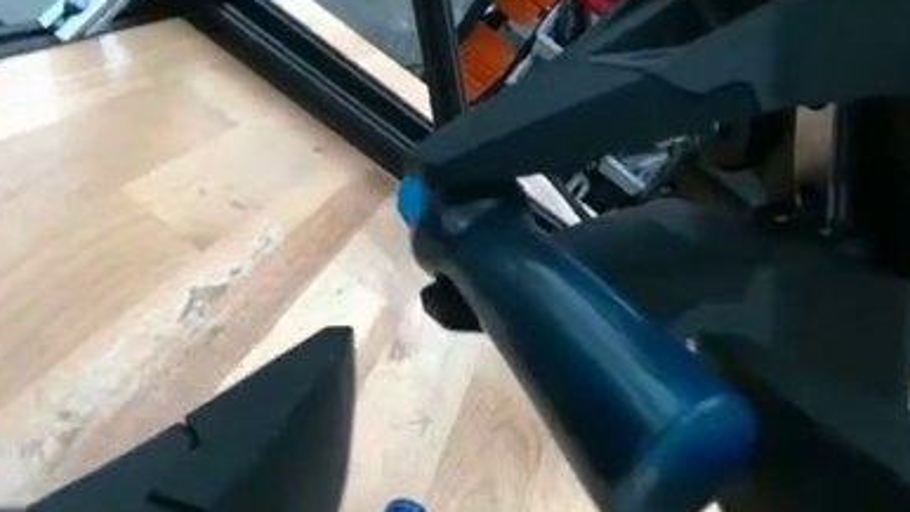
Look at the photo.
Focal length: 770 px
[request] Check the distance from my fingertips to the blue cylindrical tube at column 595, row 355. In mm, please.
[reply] 25 mm
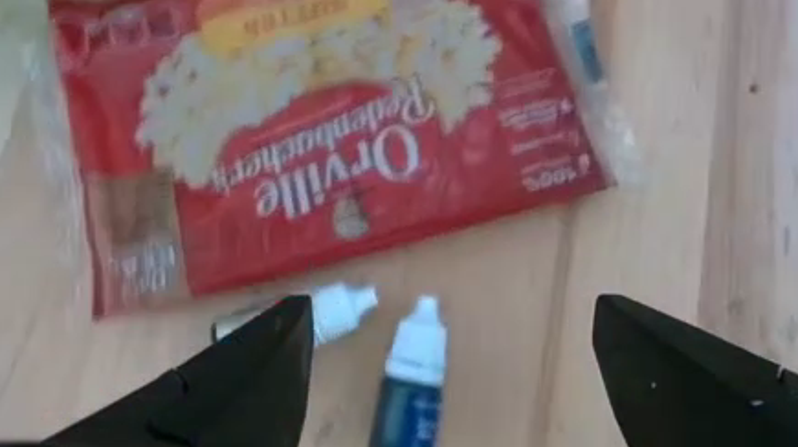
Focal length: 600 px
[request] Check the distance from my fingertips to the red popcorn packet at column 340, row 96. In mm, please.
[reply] 100 mm
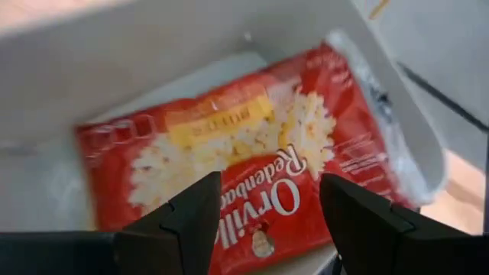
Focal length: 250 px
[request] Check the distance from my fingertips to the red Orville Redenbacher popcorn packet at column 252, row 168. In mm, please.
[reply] 20 mm
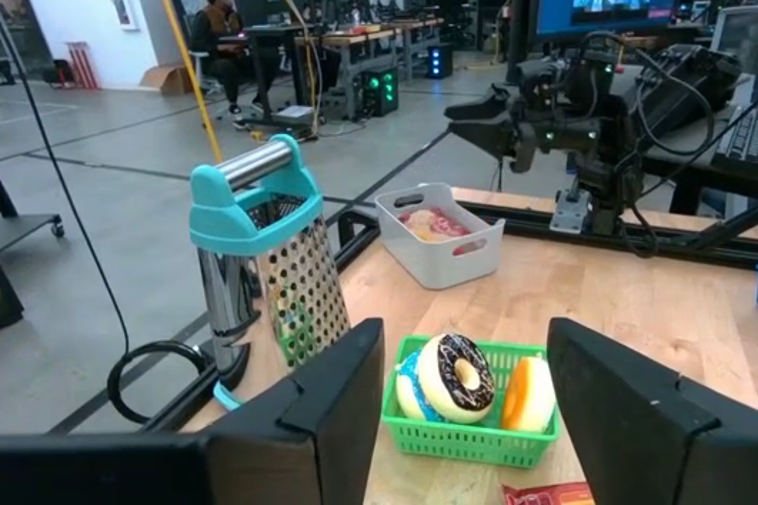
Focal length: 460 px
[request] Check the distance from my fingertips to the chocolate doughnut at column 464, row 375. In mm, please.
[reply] 321 mm
